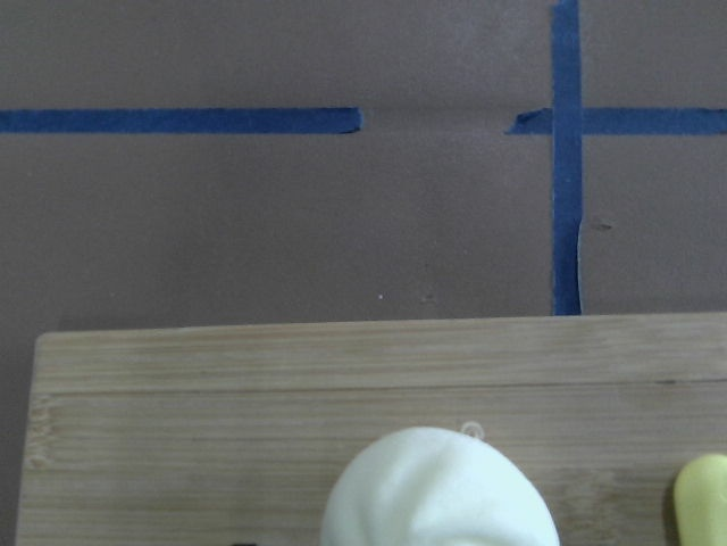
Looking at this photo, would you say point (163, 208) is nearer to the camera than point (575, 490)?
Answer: No.
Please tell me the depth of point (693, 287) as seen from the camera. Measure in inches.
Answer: Close to 6.6 inches.
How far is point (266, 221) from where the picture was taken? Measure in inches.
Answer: I'd estimate 7.3 inches.
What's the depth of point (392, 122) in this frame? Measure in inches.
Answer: It's roughly 7.4 inches from the lens.
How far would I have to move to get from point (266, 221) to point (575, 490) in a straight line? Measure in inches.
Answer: 5.1 inches
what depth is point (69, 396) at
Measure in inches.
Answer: About 6.5 inches.
